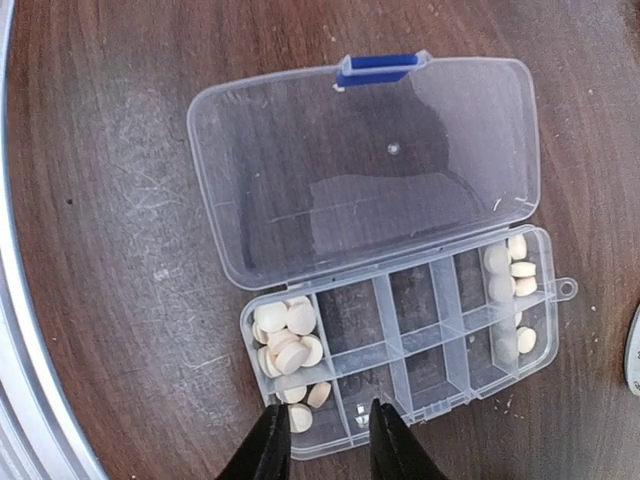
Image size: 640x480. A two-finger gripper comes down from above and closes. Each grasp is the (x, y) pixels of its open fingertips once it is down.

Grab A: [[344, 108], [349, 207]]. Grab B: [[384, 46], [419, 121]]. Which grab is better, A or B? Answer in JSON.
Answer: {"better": "B", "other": "finger_hits_object"}

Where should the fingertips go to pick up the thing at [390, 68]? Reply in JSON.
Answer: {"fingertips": [[362, 55], [377, 121]]}

